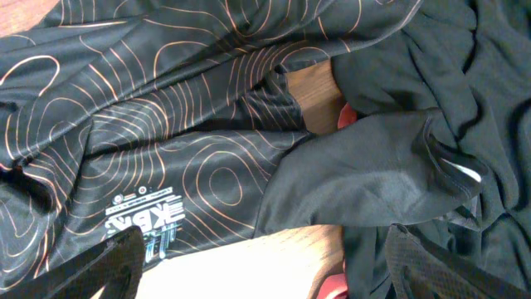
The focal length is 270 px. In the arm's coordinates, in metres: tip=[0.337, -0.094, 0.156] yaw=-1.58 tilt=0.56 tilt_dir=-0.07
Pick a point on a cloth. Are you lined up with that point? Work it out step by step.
Cloth: pixel (152, 128)
Going straight down, the gripper lands at: (257, 206)
Error right in the picture ~ -0.103 m
Error up in the picture ~ 0.074 m
Picture right, in the arm's axes = (cos(yaw), sin(yaw)) = (cos(-1.58), sin(-1.58)) = (-0.009, -1.000)
Picture up, in the arm's axes = (-sin(yaw), cos(yaw)) = (1.000, -0.009)
Move = error right * picture right + error up * picture up = -0.103 * (-0.009, -1.000) + 0.074 * (1.000, -0.009) = (0.075, 0.102) m
Goal = tip + move = (0.337, -0.094) + (0.075, 0.102) = (0.412, 0.008) m
Distance to move = sqrt(0.075**2 + 0.102**2) = 0.127 m
Lined up (within 0.02 m)? 0.127 >= 0.02, so no
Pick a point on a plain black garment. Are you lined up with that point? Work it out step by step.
Plain black garment: pixel (450, 65)
Going straight down, the gripper lands at: (257, 206)
Error right in the picture ~ 0.185 m
Error up in the picture ~ 0.137 m
Picture right, in the arm's axes = (cos(yaw), sin(yaw)) = (cos(-1.58), sin(-1.58)) = (-0.009, -1.000)
Picture up, in the arm's axes = (-sin(yaw), cos(yaw)) = (1.000, -0.009)
Move = error right * picture right + error up * picture up = 0.185 * (-0.009, -1.000) + 0.137 * (1.000, -0.009) = (0.135, -0.186) m
Goal = tip + move = (0.337, -0.094) + (0.135, -0.186) = (0.472, -0.280) m
Distance to move = sqrt(0.135**2 + (-0.186)**2) = 0.230 m
Lined up (within 0.02 m)? 0.230 >= 0.02, so no
